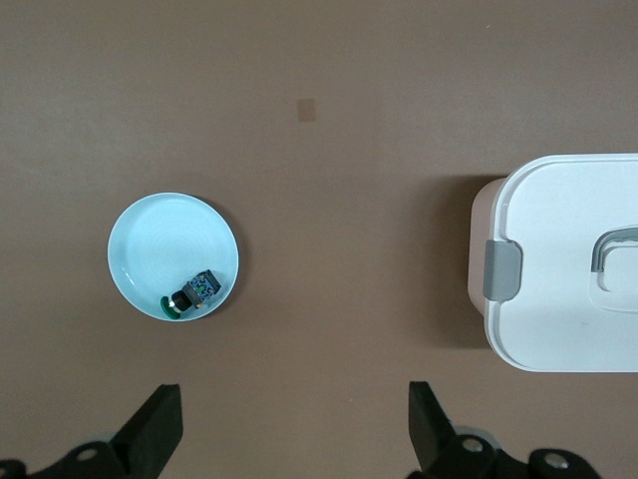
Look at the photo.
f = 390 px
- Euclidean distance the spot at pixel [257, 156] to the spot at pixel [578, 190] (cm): 38.8
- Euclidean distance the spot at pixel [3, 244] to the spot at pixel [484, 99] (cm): 72.0
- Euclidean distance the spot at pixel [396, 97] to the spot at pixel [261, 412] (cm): 50.9
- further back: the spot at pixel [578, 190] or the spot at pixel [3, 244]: spot at pixel [3, 244]
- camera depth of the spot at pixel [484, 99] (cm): 52.4
